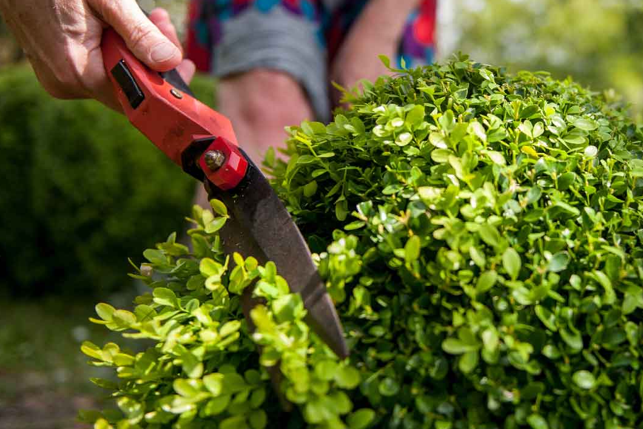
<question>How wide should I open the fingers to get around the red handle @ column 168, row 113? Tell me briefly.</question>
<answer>Around 4.5 centimeters, I'd say.</answer>
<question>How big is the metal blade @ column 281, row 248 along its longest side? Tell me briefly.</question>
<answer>Looks like 15.4 centimeters.</answer>
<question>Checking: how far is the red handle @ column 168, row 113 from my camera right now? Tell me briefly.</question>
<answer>Looks like 69.9 centimeters.</answer>
